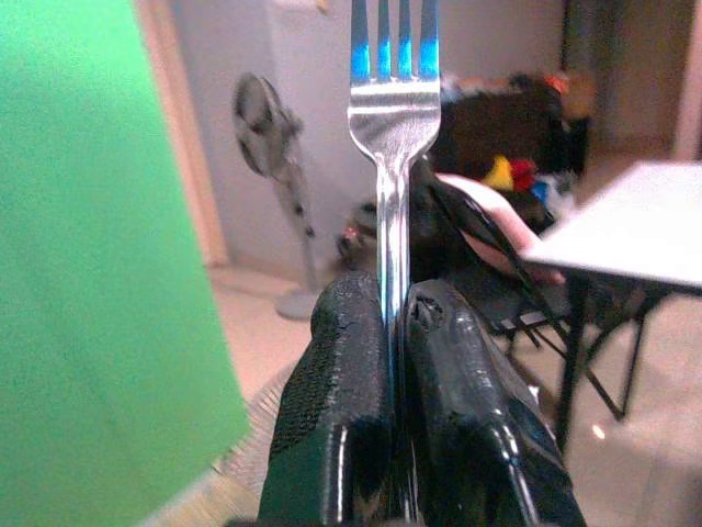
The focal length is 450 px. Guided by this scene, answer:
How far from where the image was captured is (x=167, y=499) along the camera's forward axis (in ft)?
1.023

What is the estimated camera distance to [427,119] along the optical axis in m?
0.113

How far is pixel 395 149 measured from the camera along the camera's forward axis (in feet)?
0.369

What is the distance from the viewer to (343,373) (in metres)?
0.062

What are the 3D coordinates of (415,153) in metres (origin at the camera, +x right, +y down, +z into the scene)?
(0.015, -0.028, 0.112)

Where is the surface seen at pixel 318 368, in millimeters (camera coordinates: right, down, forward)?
(-5, 15, 64)

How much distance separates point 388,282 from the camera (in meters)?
0.093

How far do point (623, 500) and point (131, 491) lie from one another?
104.8 centimetres

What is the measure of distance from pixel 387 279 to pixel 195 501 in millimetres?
314

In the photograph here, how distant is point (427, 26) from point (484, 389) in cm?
9.4

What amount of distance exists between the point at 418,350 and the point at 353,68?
0.259ft

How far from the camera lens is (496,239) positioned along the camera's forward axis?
3.322 feet

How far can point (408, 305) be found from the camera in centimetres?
8.5

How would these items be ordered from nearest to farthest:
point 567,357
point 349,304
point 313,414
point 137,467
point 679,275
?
point 313,414 → point 349,304 → point 137,467 → point 679,275 → point 567,357

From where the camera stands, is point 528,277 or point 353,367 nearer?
point 353,367

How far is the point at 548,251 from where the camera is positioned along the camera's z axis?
0.621 metres

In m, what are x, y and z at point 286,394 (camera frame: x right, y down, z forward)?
(-0.010, 0.019, 0.066)

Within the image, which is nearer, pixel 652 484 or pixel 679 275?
pixel 679 275

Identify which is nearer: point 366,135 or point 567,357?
point 366,135

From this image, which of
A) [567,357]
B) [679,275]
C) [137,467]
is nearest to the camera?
[137,467]

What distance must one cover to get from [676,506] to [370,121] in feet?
3.874

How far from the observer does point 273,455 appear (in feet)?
0.197
